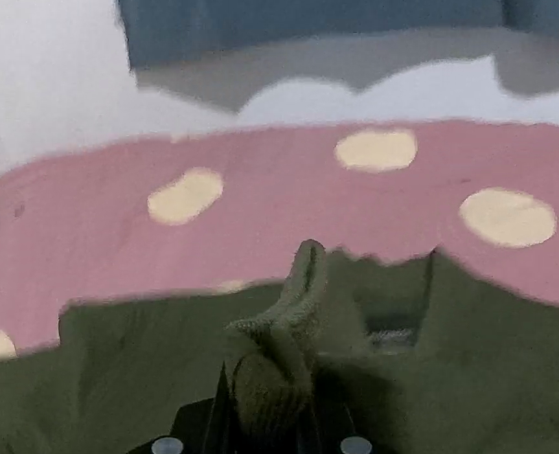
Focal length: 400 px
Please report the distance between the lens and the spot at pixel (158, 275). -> 38.9cm
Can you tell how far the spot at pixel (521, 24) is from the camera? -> 47.6cm
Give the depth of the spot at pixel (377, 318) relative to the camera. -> 29.2cm
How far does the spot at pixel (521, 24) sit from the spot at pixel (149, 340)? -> 65.8cm
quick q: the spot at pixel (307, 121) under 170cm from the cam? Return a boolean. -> true
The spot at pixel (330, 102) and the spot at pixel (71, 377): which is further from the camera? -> the spot at pixel (330, 102)
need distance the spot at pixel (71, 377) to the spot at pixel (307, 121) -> 64.0cm
